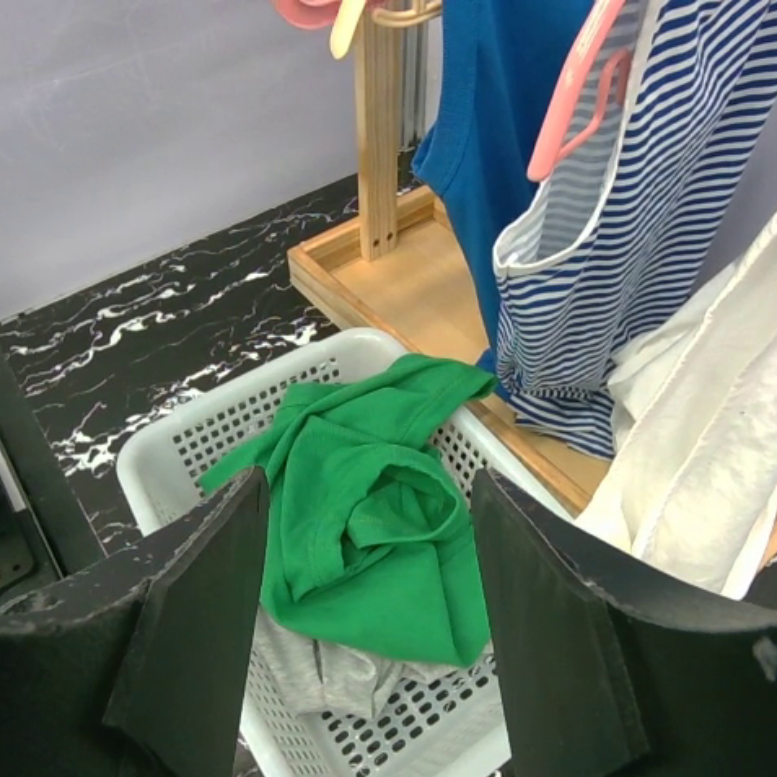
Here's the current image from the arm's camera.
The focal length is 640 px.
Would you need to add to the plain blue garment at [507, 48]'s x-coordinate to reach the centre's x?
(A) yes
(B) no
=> B
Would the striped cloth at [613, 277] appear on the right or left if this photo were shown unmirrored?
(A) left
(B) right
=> B
